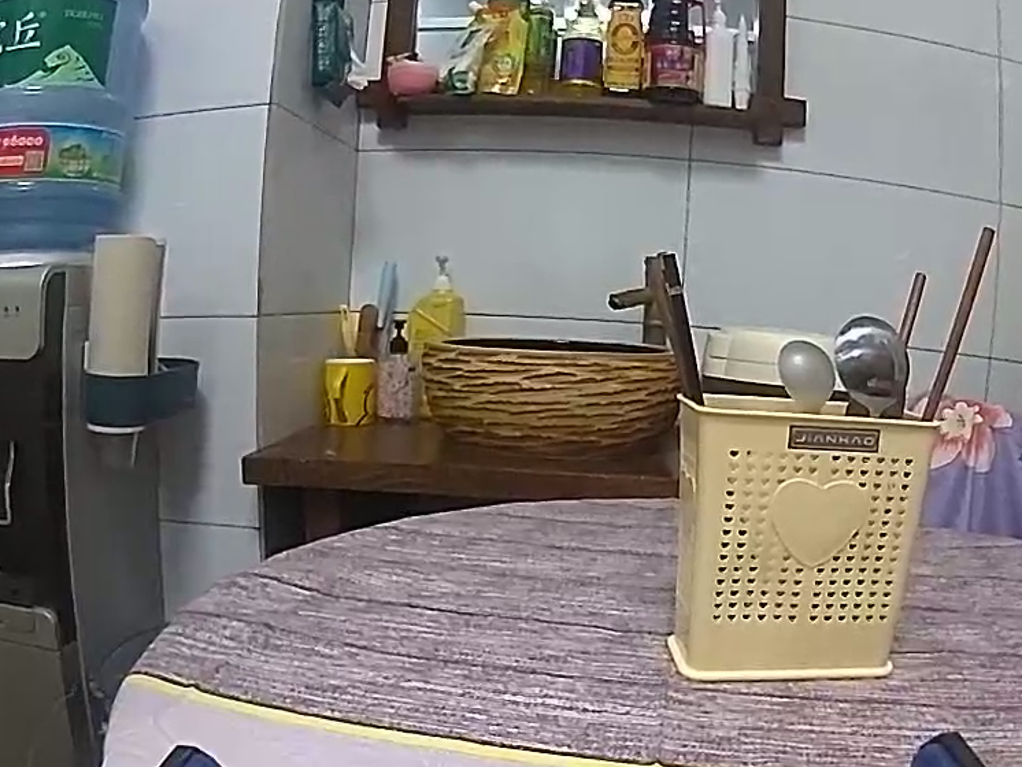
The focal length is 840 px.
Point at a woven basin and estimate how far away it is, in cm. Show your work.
Pixel: (495, 388)
Opposite edges: (547, 448), (551, 340)
Apparent size = sqrt((551 - 547)**2 + (448 - 340)**2) = 108 px
Real size ~ 13.9 cm
Depth = focal length * real size / apparent size = 840 * 13.9 / 108 = 108.1 cm
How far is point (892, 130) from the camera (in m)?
1.351
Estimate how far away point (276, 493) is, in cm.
113.9
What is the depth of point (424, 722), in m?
0.411
